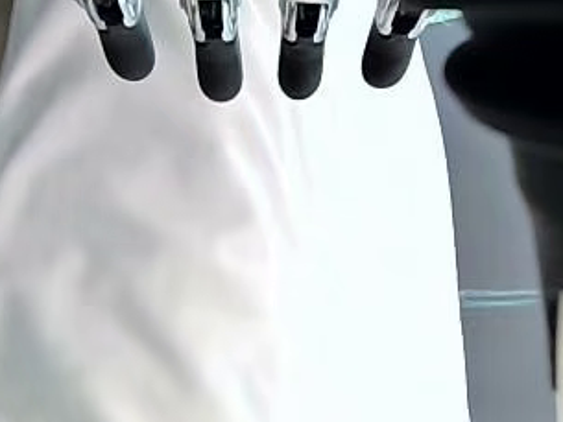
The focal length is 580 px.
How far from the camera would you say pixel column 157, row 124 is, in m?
0.287 m

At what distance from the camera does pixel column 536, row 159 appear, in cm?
6.3 cm

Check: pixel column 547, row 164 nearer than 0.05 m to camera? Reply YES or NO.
NO

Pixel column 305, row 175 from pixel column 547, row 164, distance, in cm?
26.0 cm

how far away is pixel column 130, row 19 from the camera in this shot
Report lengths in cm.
14.2 cm

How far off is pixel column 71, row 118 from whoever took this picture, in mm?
281 mm

